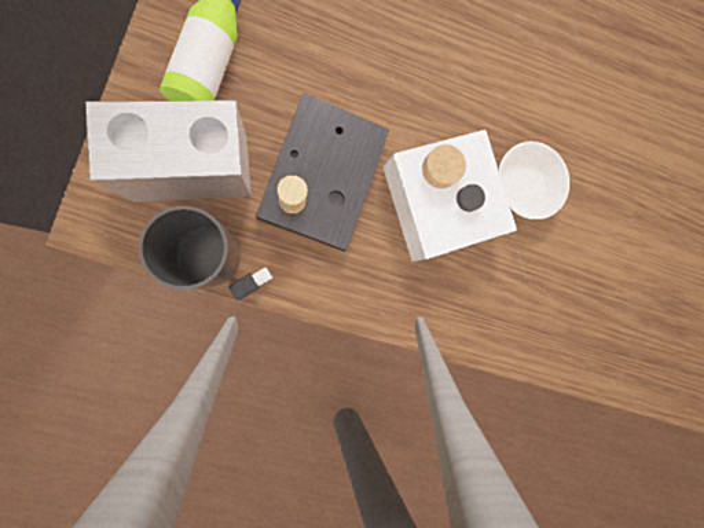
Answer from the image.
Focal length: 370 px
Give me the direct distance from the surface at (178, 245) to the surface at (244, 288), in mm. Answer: 75 mm
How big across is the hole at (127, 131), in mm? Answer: 30 mm
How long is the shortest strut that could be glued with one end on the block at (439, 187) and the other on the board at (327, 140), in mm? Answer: 9 mm
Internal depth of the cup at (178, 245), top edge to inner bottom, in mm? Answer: 81 mm
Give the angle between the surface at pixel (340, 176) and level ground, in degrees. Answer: 0 deg
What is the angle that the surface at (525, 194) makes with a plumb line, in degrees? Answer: 90 deg
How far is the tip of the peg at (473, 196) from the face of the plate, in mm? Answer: 10 mm
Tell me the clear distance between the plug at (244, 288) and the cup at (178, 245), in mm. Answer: 5 mm
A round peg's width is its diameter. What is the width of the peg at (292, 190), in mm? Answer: 25 mm
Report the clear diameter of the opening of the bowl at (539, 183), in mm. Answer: 80 mm
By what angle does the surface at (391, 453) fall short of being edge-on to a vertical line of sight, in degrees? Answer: 90 deg
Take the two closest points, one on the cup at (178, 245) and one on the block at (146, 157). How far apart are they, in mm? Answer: 25 mm
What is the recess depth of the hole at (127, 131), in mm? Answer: 12 mm
